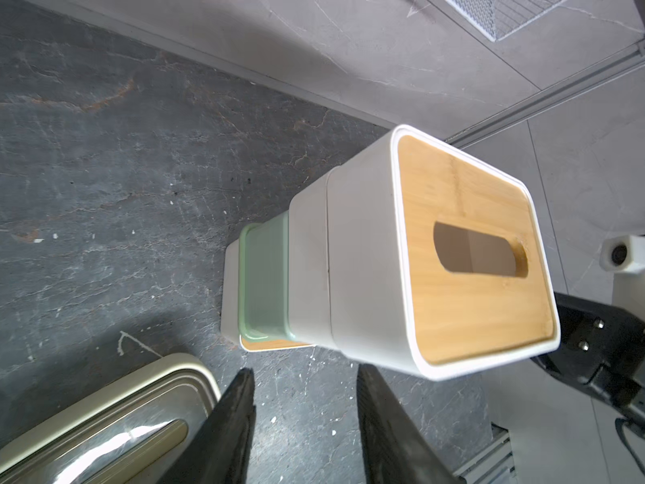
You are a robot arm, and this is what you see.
What's the camera's distance to the spot at pixel (599, 149)? 0.593 metres
I need to know: is the spot at pixel (34, 461) nearer the camera than the spot at pixel (66, 280) is? Reply YES or NO. YES
Between the spot at pixel (242, 252) and the spot at pixel (185, 68), which is at greater depth? the spot at pixel (185, 68)
For this photo, is the spot at pixel (496, 302) or the spot at pixel (263, 227) closer to the camera? the spot at pixel (496, 302)
